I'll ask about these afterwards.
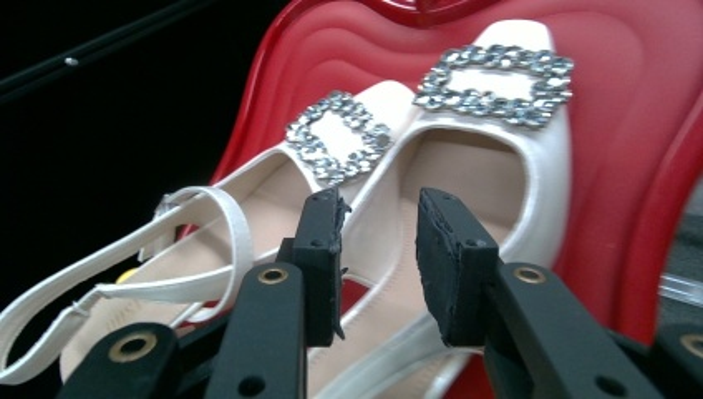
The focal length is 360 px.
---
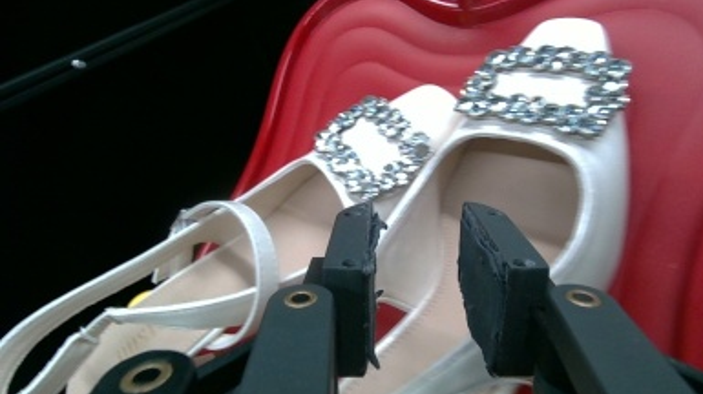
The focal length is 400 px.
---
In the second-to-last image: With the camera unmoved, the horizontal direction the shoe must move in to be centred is left.
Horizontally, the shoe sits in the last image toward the right.
